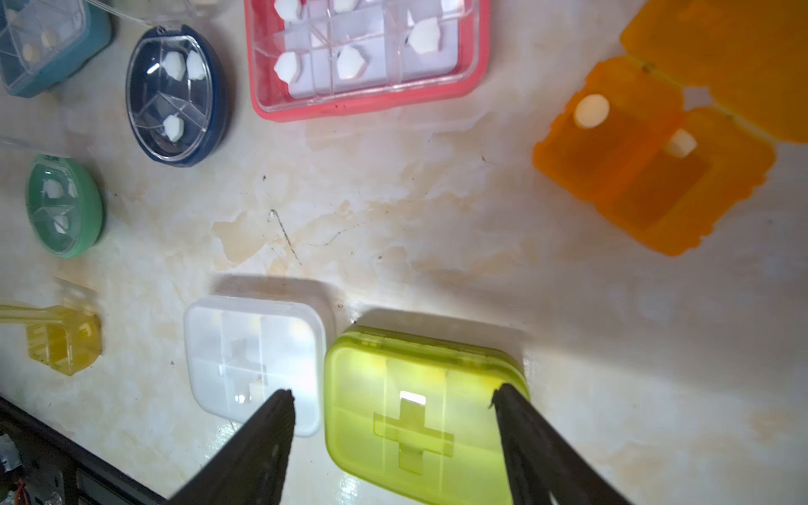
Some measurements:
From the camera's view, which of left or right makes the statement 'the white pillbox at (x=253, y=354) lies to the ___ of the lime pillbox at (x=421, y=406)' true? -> Left
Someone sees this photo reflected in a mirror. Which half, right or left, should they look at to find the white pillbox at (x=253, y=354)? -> Right
